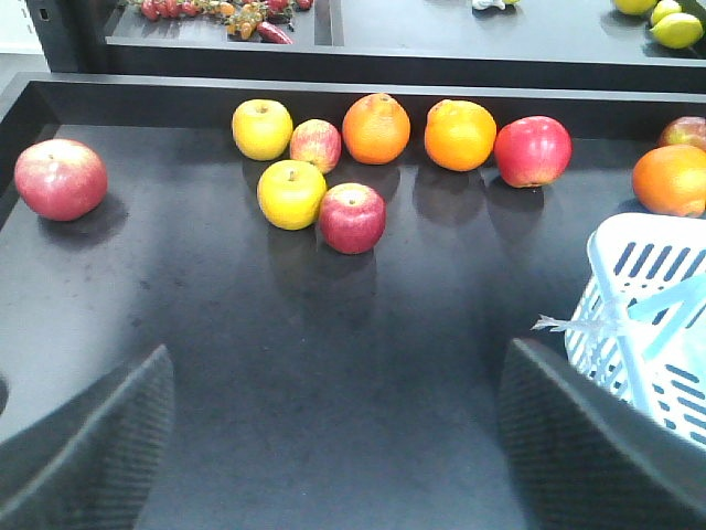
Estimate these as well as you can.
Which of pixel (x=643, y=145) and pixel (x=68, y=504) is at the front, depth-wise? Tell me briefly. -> Pixel (x=68, y=504), I think.
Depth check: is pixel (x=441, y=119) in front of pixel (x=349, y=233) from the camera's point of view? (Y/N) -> N
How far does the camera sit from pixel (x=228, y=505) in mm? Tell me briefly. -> Pixel (x=228, y=505) sits about 441 mm away.
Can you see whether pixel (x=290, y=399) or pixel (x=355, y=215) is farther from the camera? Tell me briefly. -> I'd go with pixel (x=355, y=215).
